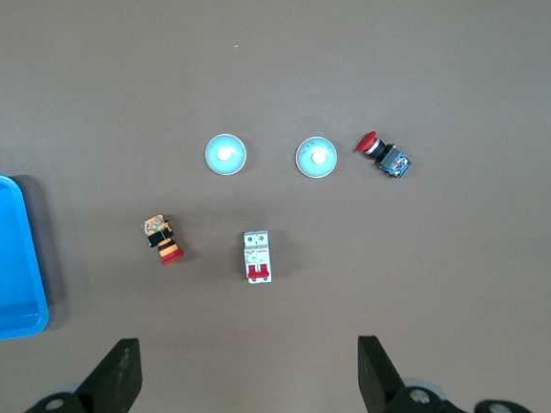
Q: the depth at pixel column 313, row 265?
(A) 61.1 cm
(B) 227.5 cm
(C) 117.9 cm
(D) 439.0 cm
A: A
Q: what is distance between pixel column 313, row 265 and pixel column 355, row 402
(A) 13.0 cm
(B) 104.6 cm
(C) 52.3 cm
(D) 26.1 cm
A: D
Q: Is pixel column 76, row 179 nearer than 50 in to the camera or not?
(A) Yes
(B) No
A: A
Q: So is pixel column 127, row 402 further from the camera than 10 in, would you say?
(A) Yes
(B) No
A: B
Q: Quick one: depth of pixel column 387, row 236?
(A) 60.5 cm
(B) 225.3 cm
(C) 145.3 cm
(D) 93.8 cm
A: A
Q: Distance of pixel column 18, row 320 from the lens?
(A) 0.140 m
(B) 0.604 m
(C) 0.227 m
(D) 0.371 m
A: B
